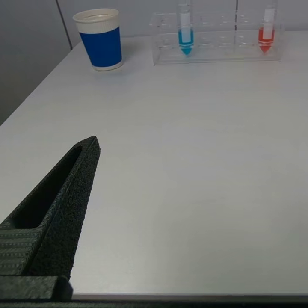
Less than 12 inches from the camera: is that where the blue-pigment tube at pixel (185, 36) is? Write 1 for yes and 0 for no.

0

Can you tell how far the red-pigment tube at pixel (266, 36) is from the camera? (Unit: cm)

About 46.6 centimetres

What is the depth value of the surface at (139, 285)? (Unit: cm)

About 21.3 centimetres

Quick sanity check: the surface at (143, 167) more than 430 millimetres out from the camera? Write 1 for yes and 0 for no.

0

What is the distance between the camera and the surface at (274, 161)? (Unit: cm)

About 29.2 centimetres

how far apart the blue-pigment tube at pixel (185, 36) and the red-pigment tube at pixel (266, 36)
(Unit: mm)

About 144 millimetres

